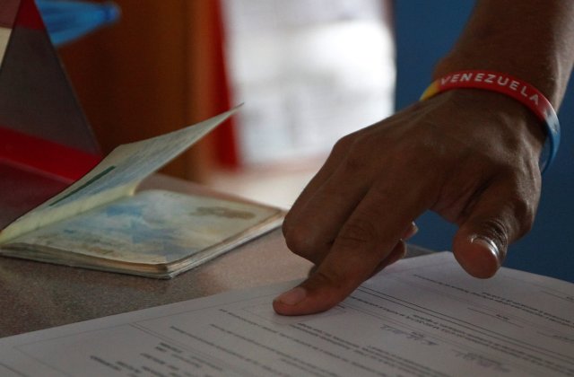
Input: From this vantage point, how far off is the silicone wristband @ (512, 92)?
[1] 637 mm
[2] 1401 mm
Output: 1
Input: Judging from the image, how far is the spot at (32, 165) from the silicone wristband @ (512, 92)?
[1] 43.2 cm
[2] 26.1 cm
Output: 2
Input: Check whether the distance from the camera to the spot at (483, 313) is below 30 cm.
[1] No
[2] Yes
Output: 1
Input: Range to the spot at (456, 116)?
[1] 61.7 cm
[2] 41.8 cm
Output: 1
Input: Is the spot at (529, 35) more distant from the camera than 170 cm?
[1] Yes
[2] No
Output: 2
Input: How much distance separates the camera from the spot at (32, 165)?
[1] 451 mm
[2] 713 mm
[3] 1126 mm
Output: 2
